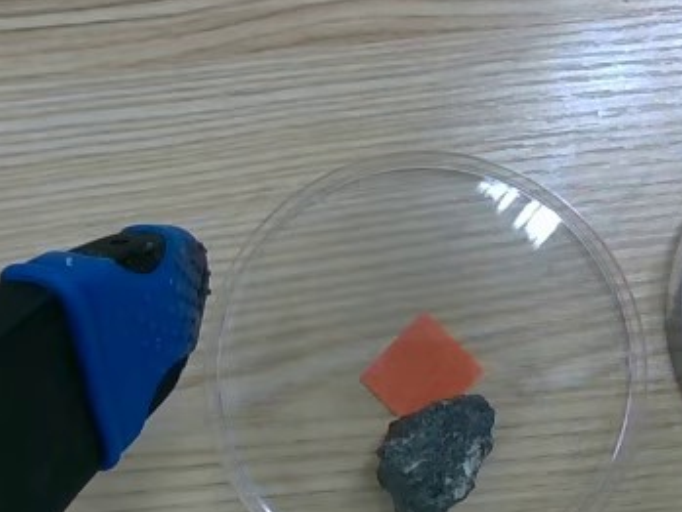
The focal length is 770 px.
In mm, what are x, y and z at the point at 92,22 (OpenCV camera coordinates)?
(-58, -56, 190)

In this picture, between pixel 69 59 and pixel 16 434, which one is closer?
pixel 16 434

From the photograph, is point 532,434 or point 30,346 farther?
point 532,434

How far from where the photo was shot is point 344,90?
7.14 inches

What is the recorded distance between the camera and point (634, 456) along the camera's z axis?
16.2 cm

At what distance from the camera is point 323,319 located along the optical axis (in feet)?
0.56

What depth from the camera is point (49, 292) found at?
3.38 inches

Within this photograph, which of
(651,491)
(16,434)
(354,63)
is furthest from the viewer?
(354,63)

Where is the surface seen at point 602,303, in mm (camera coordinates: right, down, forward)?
(59, 11, 168)

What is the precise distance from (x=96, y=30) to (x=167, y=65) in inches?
0.77

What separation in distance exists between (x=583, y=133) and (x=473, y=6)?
0.04 m

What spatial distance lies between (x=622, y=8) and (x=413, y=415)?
10.9cm

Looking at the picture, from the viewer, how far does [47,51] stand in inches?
7.46

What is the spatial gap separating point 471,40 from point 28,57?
0.344 feet

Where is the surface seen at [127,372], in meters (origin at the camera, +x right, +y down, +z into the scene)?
(-0.026, 0.014, 0.098)

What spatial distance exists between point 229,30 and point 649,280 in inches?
4.50

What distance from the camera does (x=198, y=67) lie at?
0.18m

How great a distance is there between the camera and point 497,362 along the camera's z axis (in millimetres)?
167

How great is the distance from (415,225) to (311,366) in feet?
0.13

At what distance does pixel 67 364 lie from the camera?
0.09 metres

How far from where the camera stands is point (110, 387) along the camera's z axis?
0.10m

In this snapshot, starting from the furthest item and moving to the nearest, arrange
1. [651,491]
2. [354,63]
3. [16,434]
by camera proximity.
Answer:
[354,63] → [651,491] → [16,434]

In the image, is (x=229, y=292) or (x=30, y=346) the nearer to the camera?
(x=30, y=346)
